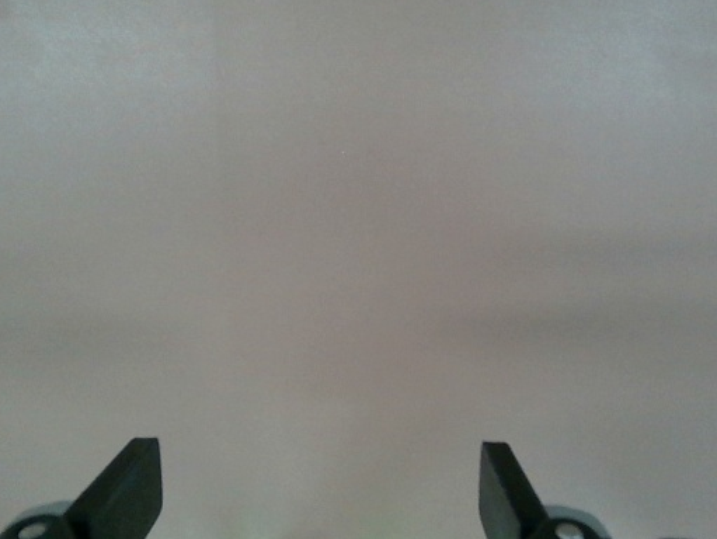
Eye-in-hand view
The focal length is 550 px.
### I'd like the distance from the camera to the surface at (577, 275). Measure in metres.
Maybe 0.606 m.

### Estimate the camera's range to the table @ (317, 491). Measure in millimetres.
It's roughly 680 mm from the lens.

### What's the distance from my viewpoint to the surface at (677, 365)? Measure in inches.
About 25.0 in.

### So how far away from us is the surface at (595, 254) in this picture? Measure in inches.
I'd estimate 23.6 in.

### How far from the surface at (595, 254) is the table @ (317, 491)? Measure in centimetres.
About 43.7 cm, straight-line.

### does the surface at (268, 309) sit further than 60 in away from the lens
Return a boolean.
False

